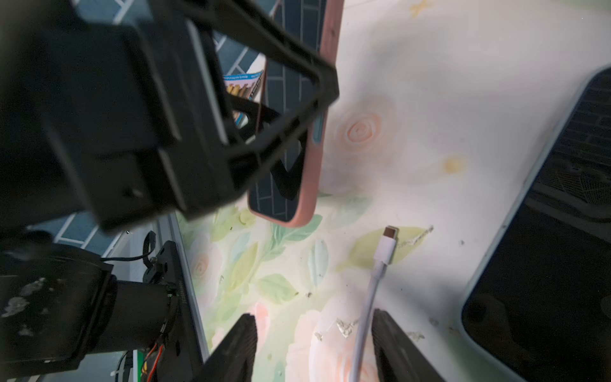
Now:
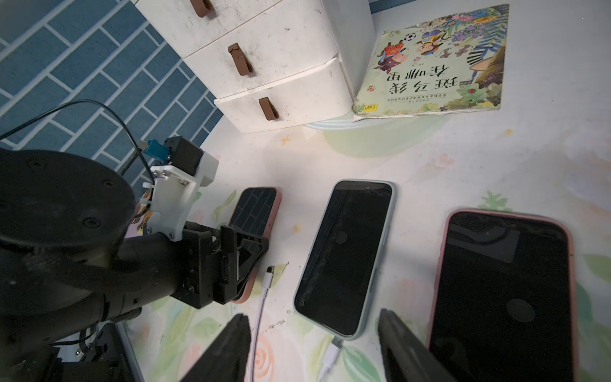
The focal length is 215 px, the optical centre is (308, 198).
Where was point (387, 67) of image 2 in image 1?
out of view
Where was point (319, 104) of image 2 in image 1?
out of view
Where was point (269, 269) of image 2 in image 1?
[390, 232]
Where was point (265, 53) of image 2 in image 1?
out of view
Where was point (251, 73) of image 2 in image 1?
out of view
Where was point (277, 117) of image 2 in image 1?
out of view
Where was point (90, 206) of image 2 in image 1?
moved
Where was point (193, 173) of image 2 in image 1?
moved
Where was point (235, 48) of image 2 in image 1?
out of view
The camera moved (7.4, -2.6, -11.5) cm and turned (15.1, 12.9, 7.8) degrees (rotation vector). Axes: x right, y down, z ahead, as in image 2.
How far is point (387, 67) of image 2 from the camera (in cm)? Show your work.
In image 1: out of view, so can't triangulate
Depth ≈ 33.6 cm
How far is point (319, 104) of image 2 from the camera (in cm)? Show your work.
In image 1: out of view, so can't triangulate
Depth ≈ 33.4 cm
